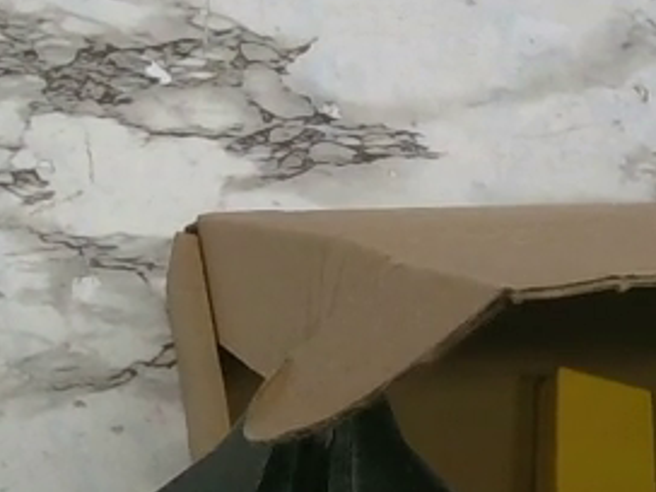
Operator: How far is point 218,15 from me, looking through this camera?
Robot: 12.4 inches from the camera.
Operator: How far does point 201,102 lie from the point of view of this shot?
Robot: 11.5 inches.
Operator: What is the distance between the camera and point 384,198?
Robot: The depth is 11.5 inches.
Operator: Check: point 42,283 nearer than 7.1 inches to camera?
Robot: No.
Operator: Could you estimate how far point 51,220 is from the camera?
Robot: Roughly 10.0 inches.
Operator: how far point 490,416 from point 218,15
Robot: The distance is about 6.2 inches.
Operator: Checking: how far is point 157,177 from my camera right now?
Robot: Depth: 10.7 inches.
